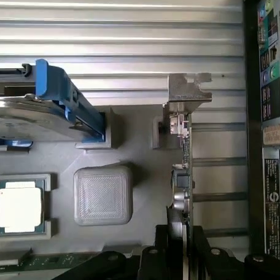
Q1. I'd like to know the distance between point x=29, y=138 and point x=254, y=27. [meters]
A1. 0.261m

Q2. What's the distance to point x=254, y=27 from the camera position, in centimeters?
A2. 25.5cm

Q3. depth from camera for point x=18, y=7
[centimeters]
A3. 29.0cm

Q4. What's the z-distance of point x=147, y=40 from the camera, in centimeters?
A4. 28.1cm

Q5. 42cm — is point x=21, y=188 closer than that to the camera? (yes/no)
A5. yes

